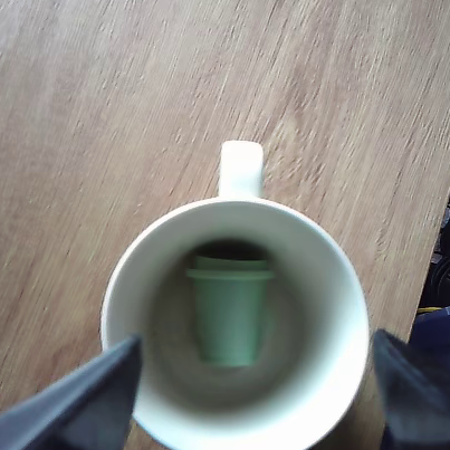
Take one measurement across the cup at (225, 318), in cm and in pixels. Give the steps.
True span ~ 8.2 cm
Endpoints: (152, 224), (320, 440)
Apparent span = sqrt((320 - 152)**2 + (440 - 224)**2) = 274 px
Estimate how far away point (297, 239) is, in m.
0.176
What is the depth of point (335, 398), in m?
0.158
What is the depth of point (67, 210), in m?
0.239
